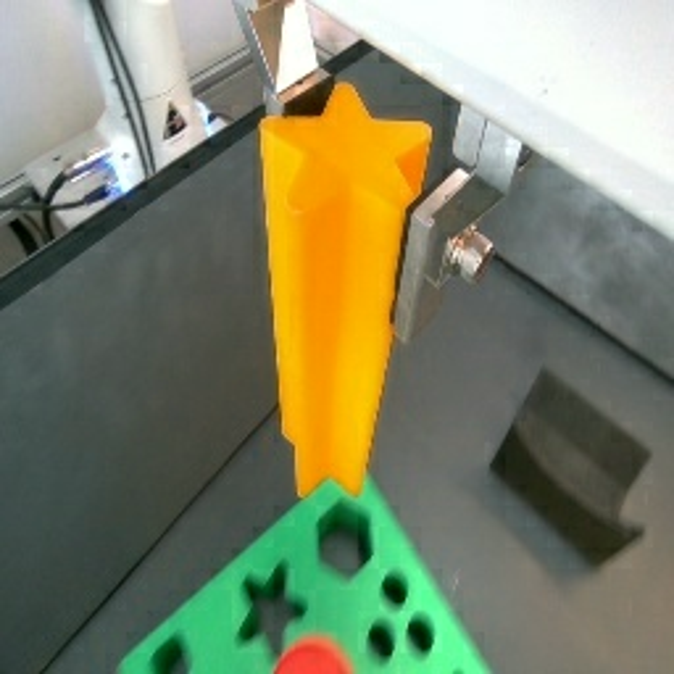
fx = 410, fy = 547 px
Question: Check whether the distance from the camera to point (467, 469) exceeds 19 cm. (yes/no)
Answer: Yes.

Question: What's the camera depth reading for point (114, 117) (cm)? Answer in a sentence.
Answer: Point (114, 117) sits 53.5 cm from the camera.

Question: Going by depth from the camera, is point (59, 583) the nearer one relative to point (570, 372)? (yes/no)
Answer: Yes.

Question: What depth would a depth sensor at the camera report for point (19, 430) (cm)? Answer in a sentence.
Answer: The z-distance from the camera to point (19, 430) is 34.0 cm.

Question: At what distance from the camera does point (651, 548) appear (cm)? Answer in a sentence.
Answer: The photo places point (651, 548) at a depth of 40.8 cm.

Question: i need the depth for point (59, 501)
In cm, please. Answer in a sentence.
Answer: By my estimate, point (59, 501) is 35.7 cm from the camera.

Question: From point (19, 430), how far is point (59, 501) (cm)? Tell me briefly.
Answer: Straight-line distance, point (19, 430) to point (59, 501): 5.7 cm.

